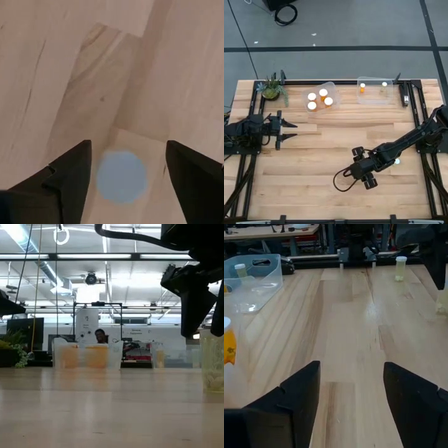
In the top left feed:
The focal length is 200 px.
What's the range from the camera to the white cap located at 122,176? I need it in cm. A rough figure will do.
15
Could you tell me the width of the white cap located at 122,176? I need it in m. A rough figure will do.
0.04
